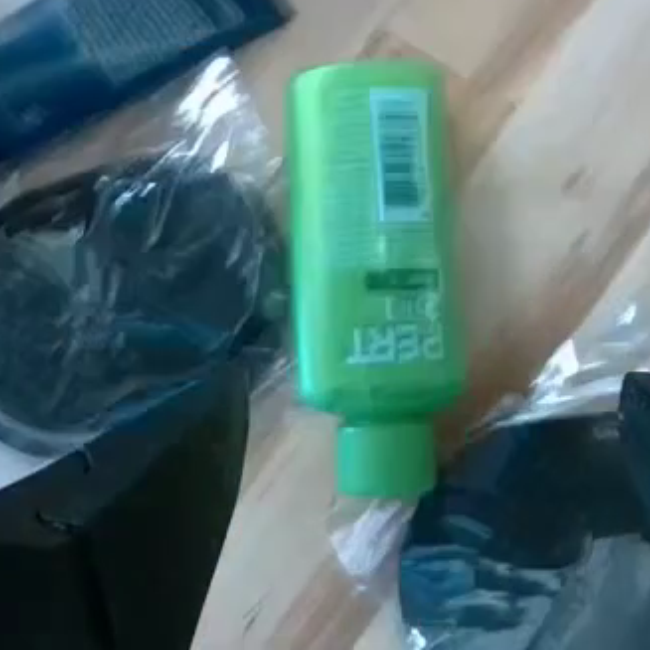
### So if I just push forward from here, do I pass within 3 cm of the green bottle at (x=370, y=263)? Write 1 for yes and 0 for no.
1

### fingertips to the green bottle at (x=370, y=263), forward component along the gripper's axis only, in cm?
4.1 cm

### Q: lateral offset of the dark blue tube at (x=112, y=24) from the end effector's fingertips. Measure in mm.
left 80 mm

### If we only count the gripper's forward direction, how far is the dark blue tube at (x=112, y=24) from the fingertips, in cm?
8.8 cm

